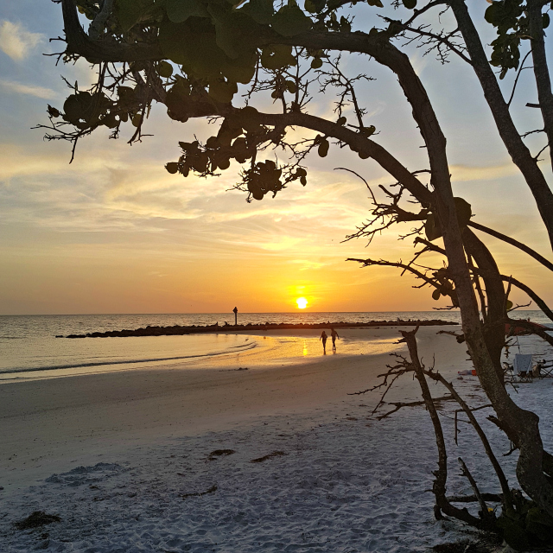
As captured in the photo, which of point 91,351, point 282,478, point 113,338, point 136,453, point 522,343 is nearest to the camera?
point 282,478

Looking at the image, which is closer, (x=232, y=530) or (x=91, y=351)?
(x=232, y=530)

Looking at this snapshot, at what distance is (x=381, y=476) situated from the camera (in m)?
5.77

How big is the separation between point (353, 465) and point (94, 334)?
199 ft

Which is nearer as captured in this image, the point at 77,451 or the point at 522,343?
the point at 77,451

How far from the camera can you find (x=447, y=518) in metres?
4.31

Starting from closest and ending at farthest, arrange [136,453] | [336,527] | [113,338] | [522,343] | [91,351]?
1. [336,527]
2. [136,453]
3. [522,343]
4. [91,351]
5. [113,338]

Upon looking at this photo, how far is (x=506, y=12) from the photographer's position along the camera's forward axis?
338cm

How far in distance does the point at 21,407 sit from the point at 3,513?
8565mm

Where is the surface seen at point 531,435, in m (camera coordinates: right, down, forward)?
(1.76, 1.10, 2.93)

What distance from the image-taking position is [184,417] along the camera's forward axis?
33.4 ft

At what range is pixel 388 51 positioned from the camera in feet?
9.29

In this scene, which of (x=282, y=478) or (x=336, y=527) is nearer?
(x=336, y=527)

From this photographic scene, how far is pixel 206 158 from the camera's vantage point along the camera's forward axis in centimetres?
309

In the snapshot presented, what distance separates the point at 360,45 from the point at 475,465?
5752 mm

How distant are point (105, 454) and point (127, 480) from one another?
62.1 inches

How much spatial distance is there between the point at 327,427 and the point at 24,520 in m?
5.46

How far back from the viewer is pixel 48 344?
143ft

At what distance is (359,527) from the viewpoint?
4.35 metres

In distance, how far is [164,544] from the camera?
414 centimetres

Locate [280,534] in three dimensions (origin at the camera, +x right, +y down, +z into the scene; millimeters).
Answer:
(39, 2609, 4281)

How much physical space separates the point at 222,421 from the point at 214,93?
8432mm

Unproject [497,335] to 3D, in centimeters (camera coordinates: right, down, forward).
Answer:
(178, 48, 342)
